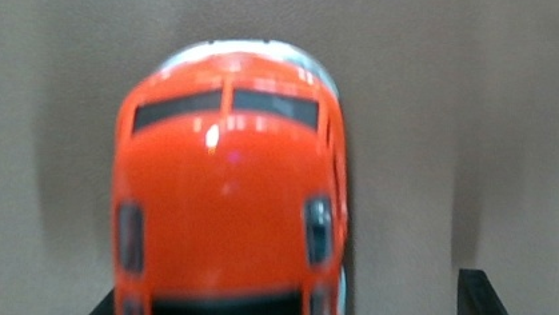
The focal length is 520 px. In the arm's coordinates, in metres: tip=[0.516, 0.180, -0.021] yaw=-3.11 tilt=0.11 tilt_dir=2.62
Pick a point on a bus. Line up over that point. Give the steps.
Bus: at (231, 216)
Going straight down, the gripper lands at: (307, 282)
Offset right in the image ≈ -0.016 m
Offset up in the image ≈ 0.043 m
Image right, in the arm's axes = (cos(yaw), sin(yaw)) = (cos(-3.11), sin(-3.11)) = (-1.000, -0.032)
Image up, in the arm's axes = (-sin(yaw), cos(yaw)) = (0.032, -1.000)
Move = offset right * image right + offset up * image up = -0.016 * (-1.000, -0.032) + 0.043 * (0.032, -1.000) = (0.017, -0.042) m
Target = tip + move = (0.516, 0.180) + (0.017, -0.042) = (0.533, 0.138) m
Length of the move = sqrt(0.017^2 + (-0.042)^2) = 0.045 m
Lined up before the move (within 0.02 m)? 0.045 >= 0.02, so no
